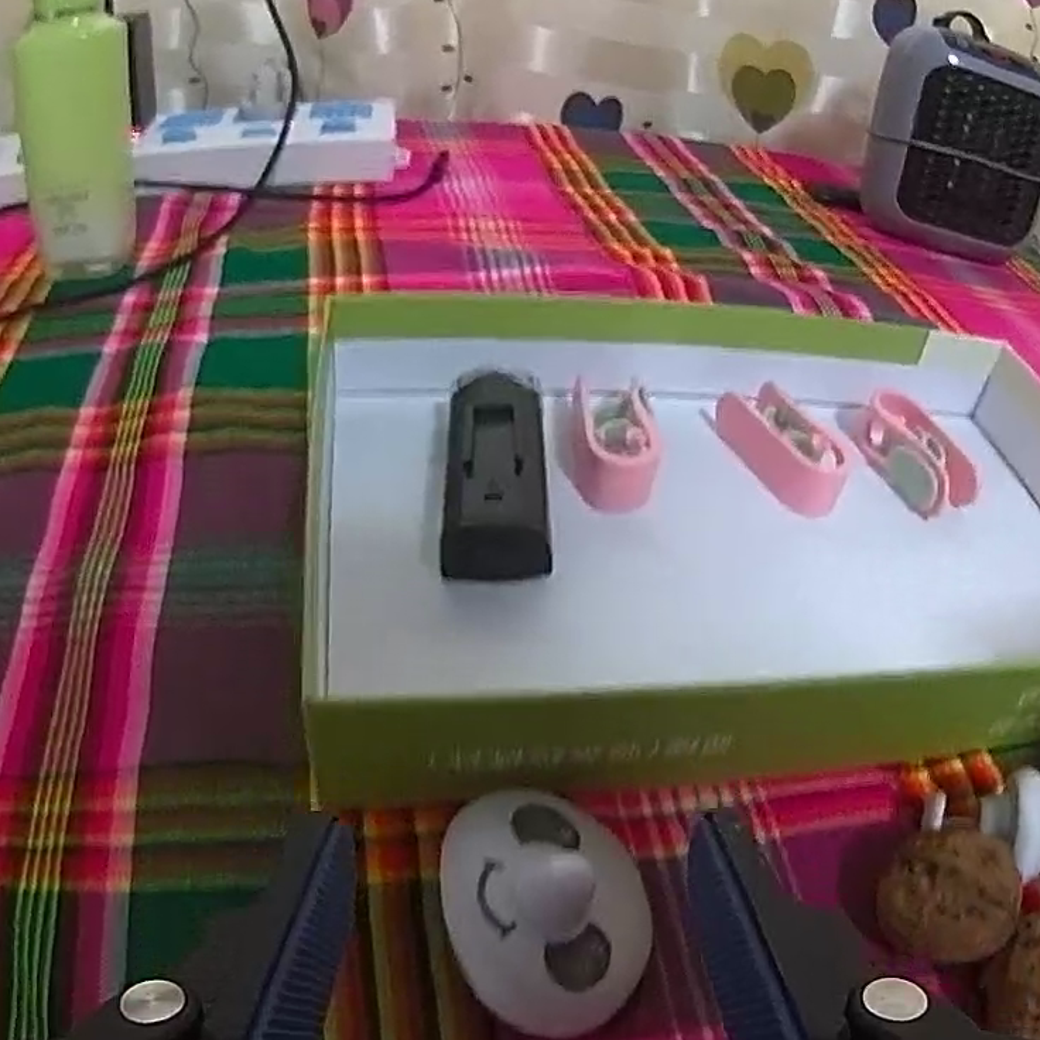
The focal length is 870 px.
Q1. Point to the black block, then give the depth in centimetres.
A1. (x=496, y=492), 20.4 cm

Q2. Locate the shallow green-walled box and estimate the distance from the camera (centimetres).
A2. (x=719, y=732), 16.2 cm

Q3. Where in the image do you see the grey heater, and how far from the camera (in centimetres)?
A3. (x=960, y=146), 38.8 cm

